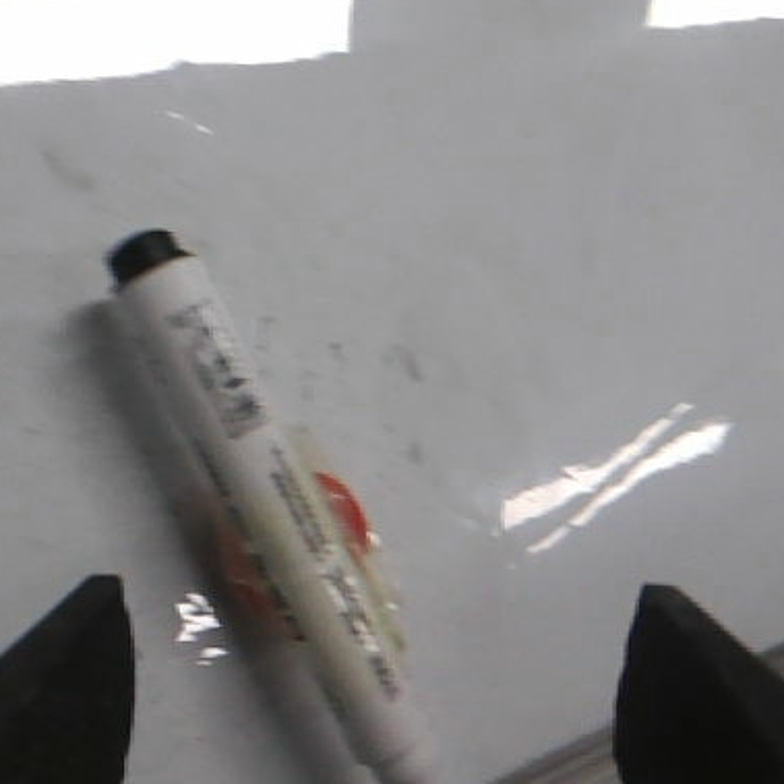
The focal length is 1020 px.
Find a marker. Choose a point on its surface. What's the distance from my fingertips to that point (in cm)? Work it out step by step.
Where the fingertips would meet: at (380, 652), depth ≈ 11.6 cm
Marker: at (197, 363), depth ≈ 17.9 cm
Forward = object depth - fingertip depth = 17.9 - 11.6 = 6.3 cm
Right of the fingertips ≈ -3.2 cm
Down from the fingertips ≈ -3.3 cm
Straight-line distance = √(forward² + right² + down²) = √(6.3² + (-3.2)² + (-3.3)²) = 7.8 cm
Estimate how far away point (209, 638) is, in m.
0.199
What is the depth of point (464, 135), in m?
0.244
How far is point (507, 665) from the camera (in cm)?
22.9
